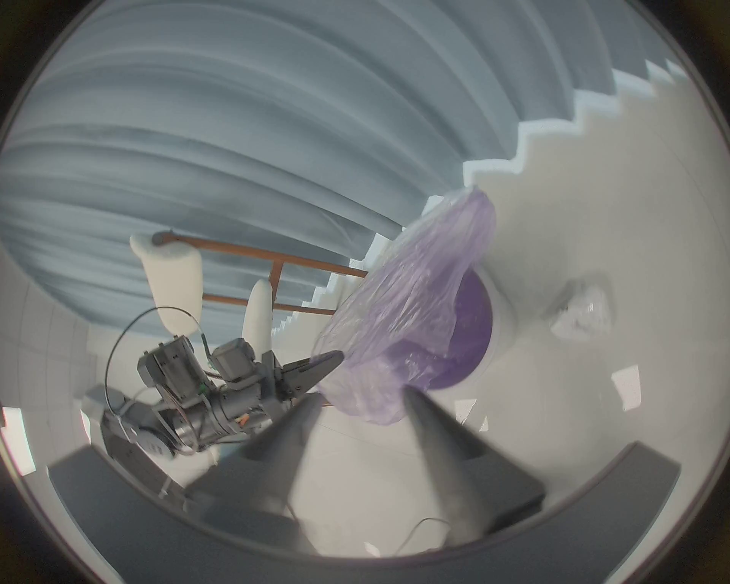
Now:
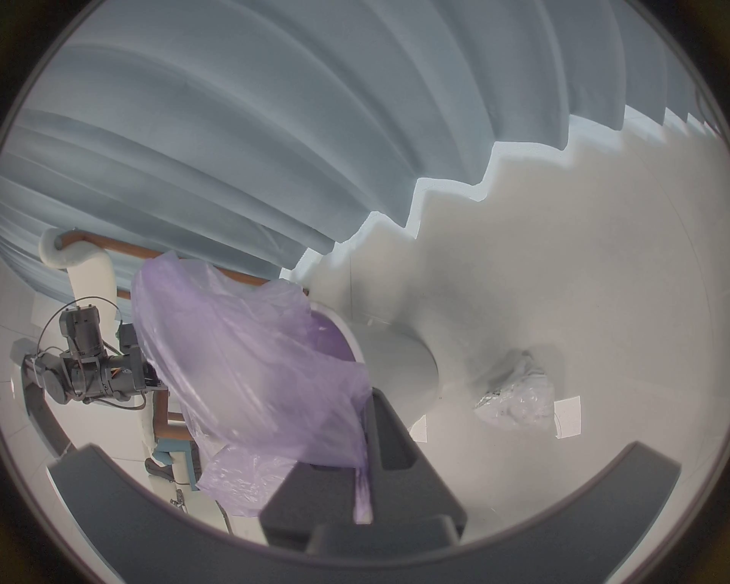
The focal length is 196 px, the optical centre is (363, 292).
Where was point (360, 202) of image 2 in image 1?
[420, 190]
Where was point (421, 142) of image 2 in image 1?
[465, 133]
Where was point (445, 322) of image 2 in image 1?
[512, 270]
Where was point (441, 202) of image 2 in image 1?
[486, 178]
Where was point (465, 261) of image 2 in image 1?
[517, 220]
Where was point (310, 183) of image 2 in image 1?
[383, 178]
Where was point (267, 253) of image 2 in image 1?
[341, 246]
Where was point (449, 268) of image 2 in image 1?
[506, 228]
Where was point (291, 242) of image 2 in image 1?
[363, 234]
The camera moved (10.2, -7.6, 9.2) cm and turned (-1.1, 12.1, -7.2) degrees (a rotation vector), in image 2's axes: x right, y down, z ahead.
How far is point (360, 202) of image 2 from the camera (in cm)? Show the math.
In image 1: (420, 190)
Lens distortion: too large to triangulate
Depth by eye ≈ 47.0 cm
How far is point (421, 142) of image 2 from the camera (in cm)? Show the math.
In image 1: (465, 133)
Lens distortion: too large to triangulate
Depth by eye ≈ 30.1 cm
